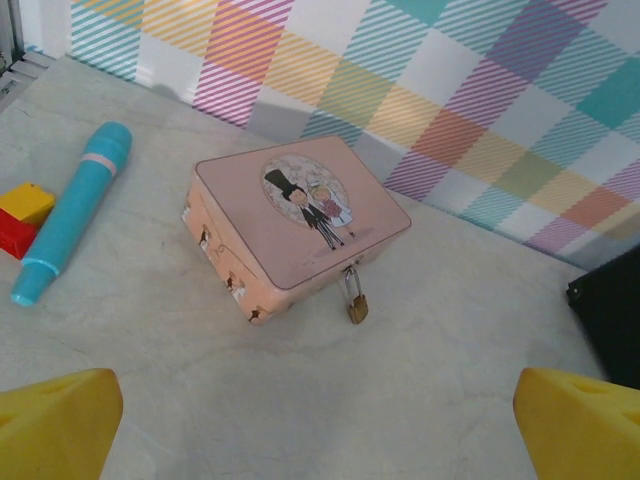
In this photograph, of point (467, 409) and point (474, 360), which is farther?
point (474, 360)

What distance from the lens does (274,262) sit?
15.55 inches

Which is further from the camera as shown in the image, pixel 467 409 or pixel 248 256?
pixel 467 409

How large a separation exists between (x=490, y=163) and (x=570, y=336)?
33.7 cm

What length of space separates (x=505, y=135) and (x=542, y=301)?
0.311 meters

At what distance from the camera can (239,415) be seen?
1.247 feet

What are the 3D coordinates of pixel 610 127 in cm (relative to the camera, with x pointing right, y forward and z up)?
(46.5, 61.0, 17.9)

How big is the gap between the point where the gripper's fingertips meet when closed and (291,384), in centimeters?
34.8

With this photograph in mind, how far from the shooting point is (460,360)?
0.544 m

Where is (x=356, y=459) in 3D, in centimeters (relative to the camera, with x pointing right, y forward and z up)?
(4.4, 40.3, -22.6)

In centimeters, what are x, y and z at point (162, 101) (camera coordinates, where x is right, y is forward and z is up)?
(-22.5, 58.0, 20.8)

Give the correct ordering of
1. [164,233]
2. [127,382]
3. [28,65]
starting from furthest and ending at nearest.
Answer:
[28,65] → [164,233] → [127,382]

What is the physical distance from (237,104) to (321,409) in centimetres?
45.2

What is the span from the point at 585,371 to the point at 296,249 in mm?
564

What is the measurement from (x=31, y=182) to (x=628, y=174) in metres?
0.896

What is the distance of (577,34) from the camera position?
510mm

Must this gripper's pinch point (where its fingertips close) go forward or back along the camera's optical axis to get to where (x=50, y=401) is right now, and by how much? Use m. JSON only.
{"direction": "back", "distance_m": 0.020}

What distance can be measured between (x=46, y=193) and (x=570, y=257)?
95.4 centimetres

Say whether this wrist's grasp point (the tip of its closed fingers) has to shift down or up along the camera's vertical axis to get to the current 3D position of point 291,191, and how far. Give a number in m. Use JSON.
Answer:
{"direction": "up", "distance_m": 0.094}

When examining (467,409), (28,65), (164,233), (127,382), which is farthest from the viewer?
(28,65)

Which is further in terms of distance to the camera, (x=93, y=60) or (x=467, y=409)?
(x=93, y=60)

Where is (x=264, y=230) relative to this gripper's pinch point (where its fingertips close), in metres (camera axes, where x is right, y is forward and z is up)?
(-0.053, 0.320, 0.047)

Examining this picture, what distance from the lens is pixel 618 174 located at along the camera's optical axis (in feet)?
2.231

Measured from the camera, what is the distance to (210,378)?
38.7 centimetres

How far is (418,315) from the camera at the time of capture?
55.6 cm

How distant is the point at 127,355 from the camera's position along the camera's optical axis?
1.204 ft

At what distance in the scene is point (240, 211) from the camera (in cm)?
41.3
